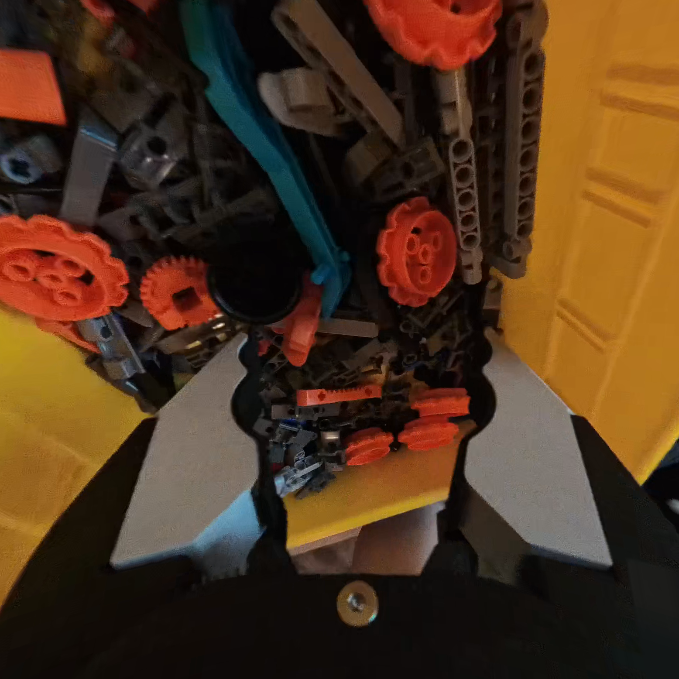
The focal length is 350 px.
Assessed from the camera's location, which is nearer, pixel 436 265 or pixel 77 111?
pixel 77 111

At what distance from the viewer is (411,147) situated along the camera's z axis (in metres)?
0.110

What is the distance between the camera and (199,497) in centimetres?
7.0

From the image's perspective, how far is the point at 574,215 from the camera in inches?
4.15

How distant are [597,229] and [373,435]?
16.1cm

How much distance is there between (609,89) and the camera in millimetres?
82

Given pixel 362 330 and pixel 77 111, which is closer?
pixel 77 111

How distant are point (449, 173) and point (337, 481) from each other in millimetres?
204

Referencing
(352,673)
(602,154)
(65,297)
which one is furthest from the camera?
(65,297)

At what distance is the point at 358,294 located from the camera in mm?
142

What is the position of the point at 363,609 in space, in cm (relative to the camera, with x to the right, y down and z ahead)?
(0.4, 4.0, 5.0)

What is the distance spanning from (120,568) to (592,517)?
0.083 m

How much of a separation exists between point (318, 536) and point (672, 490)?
14.81 inches

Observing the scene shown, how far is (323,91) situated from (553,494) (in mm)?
113

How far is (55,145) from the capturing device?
10.9 centimetres

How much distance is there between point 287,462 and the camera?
0.217m

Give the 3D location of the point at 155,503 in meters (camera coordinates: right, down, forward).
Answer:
(-0.035, 0.032, 0.070)

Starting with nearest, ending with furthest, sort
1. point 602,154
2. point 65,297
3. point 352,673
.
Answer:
point 352,673 < point 602,154 < point 65,297

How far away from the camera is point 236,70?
3.84 inches

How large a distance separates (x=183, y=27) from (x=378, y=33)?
0.050 meters

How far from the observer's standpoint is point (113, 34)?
0.316ft

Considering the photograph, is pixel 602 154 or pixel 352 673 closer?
pixel 352 673

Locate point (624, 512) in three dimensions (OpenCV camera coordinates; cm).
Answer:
(5.3, 3.2, 5.9)
